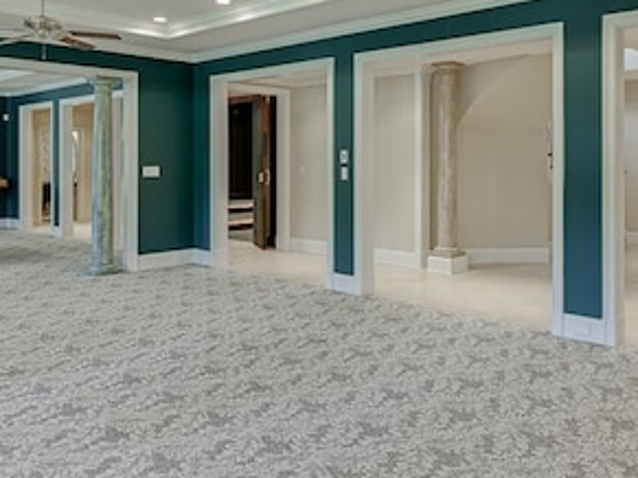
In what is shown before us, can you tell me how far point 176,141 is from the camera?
8.31m

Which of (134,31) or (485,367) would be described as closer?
(485,367)

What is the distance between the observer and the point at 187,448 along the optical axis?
3159mm

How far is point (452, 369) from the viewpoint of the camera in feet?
13.8

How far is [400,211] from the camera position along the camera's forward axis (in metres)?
8.55

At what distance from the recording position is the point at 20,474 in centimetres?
295

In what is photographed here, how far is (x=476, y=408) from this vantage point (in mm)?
3541

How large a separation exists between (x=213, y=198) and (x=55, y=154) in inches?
184

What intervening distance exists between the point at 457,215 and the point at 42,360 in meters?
5.01

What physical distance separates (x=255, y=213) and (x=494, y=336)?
579cm

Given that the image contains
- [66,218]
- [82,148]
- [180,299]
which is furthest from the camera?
[82,148]

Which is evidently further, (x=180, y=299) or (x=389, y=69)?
(x=389, y=69)

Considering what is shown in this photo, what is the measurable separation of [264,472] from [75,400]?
1386mm

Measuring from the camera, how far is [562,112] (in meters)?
4.80

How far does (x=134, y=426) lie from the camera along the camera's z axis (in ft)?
11.2

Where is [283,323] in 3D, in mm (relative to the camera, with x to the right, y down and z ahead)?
(-261, 638, 5420)

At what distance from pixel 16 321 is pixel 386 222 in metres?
4.57

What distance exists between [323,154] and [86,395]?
625 centimetres

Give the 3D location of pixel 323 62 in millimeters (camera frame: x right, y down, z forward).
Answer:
(51, -1793, 6679)

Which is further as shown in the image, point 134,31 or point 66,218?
point 66,218

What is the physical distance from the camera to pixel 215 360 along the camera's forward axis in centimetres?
445

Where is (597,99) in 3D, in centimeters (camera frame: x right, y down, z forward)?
(198, -99, 459)

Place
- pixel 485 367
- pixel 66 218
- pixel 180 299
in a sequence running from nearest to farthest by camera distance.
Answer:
pixel 485 367
pixel 180 299
pixel 66 218
